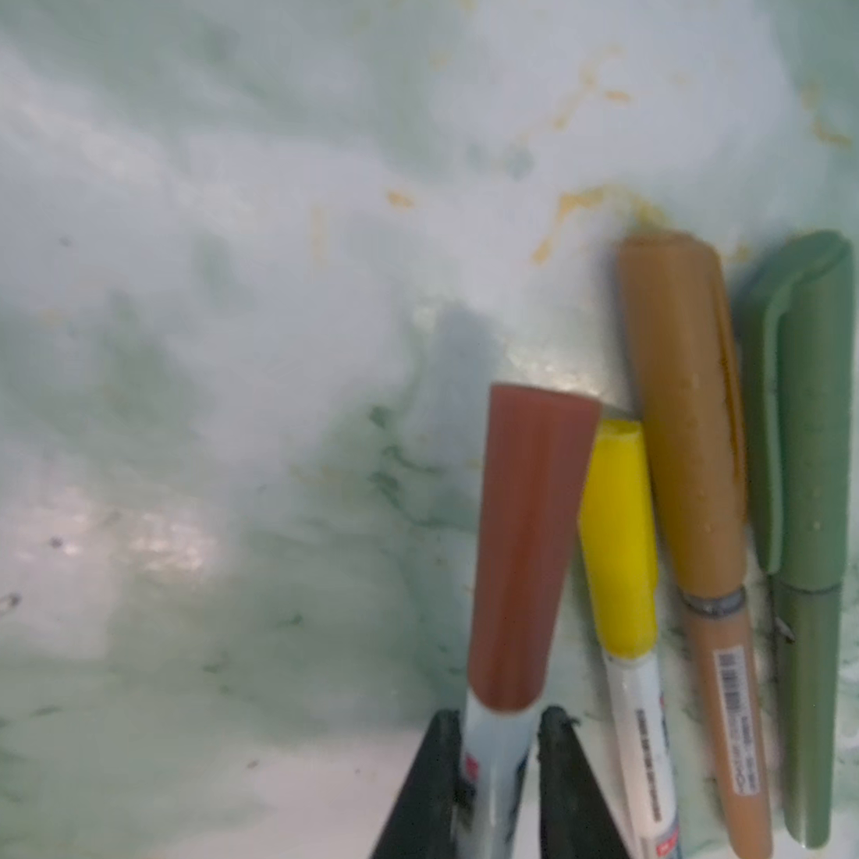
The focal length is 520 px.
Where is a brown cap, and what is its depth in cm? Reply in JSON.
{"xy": [679, 333], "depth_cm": 7.4}
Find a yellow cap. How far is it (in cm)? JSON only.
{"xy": [617, 525], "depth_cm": 8.3}
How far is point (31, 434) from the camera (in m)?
0.07
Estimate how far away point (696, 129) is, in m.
0.08
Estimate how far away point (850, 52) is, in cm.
7.8
